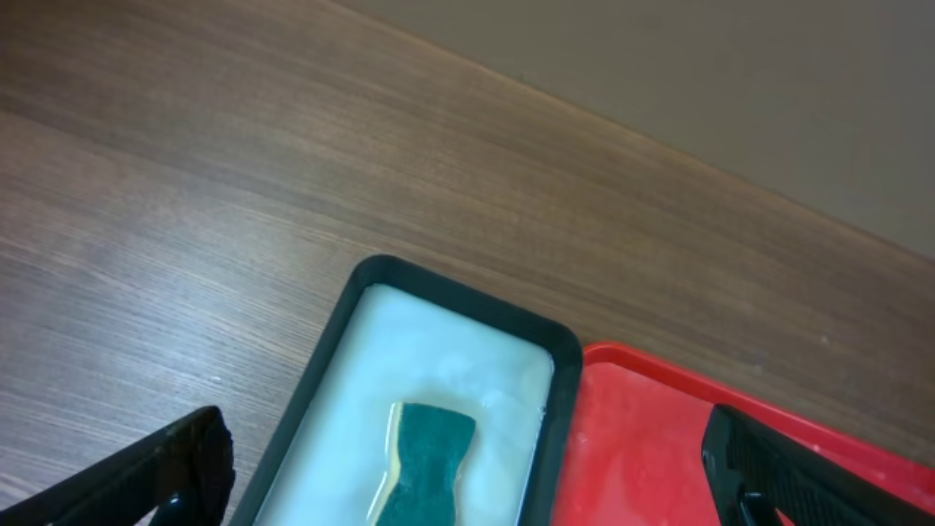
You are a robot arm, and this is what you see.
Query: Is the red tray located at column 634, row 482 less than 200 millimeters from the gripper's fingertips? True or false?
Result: False
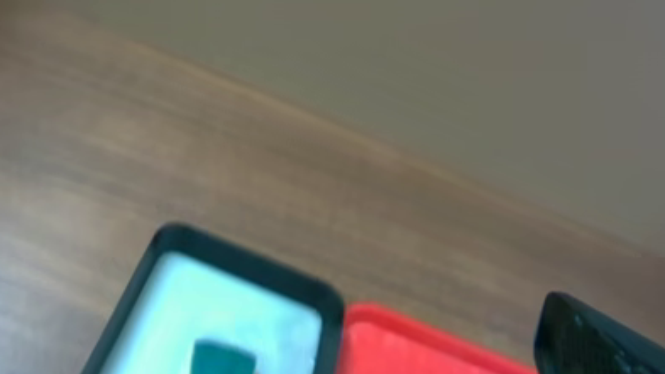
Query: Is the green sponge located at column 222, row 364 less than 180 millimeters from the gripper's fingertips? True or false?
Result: False
